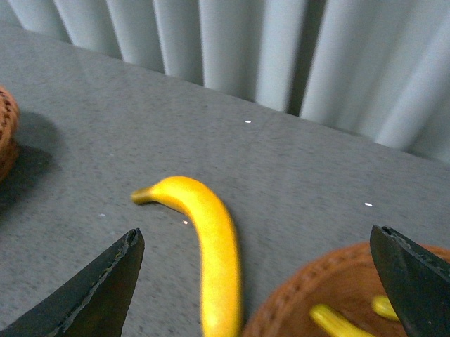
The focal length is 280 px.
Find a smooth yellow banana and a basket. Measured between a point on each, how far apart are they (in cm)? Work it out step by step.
Smooth yellow banana: at (335, 324), depth: about 20.1 cm
Basket: at (8, 104), depth: about 33.4 cm
Difference in the image plane: about 39.1 cm
Depth difference = 33.4 - 20.1 = 13.3 cm
Total distance = sqrt(difference in the image plane^2 + depth difference^2) = sqrt(39.1^2 + 13.3^2) = 41.3 cm
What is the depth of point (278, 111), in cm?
43.3
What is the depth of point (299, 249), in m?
0.277
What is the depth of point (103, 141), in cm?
38.7
